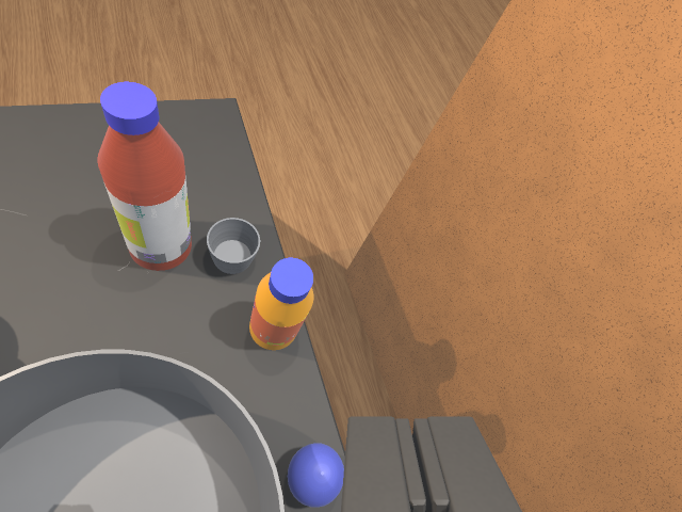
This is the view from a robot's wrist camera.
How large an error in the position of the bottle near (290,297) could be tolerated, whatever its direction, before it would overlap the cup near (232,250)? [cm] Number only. 3.4
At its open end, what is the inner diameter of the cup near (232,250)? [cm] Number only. 4.3
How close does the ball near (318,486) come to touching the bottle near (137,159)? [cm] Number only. 19.3
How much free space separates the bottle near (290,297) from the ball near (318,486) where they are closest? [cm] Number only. 8.2
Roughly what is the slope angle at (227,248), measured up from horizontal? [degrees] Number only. 1
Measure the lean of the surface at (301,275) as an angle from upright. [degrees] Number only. 90
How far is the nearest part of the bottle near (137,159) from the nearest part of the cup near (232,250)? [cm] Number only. 1.5
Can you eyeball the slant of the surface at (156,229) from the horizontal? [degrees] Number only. 90
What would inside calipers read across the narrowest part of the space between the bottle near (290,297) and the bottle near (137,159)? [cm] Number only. 8.2
